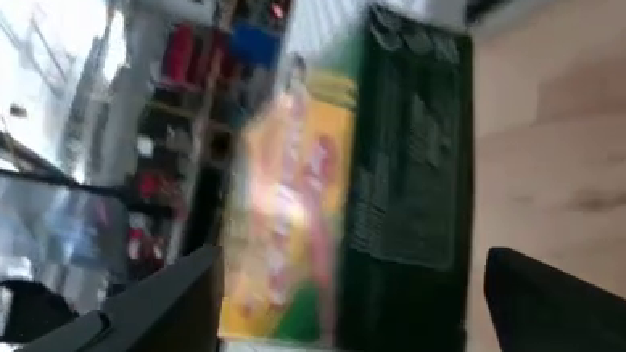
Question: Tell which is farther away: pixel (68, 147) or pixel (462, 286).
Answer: pixel (68, 147)

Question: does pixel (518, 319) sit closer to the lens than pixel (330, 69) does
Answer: yes

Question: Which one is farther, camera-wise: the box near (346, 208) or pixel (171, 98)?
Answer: pixel (171, 98)

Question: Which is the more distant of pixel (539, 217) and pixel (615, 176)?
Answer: pixel (539, 217)

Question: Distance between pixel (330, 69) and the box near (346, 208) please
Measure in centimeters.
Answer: 3.4

